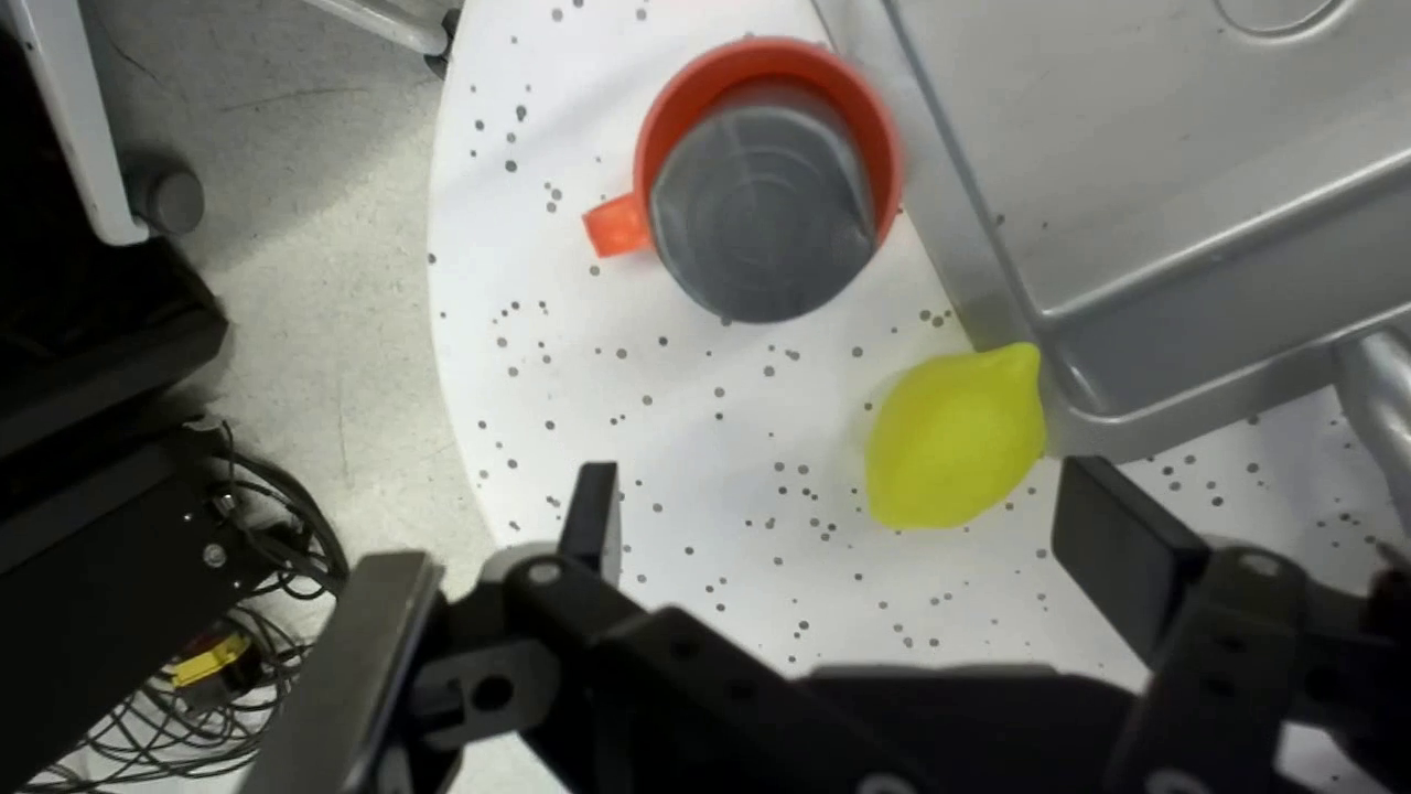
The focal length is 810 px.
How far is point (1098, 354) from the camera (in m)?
0.23
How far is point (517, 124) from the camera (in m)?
0.22
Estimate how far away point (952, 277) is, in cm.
21.7
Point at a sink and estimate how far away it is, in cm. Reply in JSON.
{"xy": [1214, 132], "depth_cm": 24.9}
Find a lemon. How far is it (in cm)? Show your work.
Location: (955, 439)
Endpoints: (865, 445), (1045, 430)
Apparent size = sqrt((1045 - 865)^2 + (445 - 430)^2) = 181 px
True size ≈ 4.5 cm
Distance from the camera = focal length * true size / apparent size = 810 * 4.5 / 181 = 20.1 cm
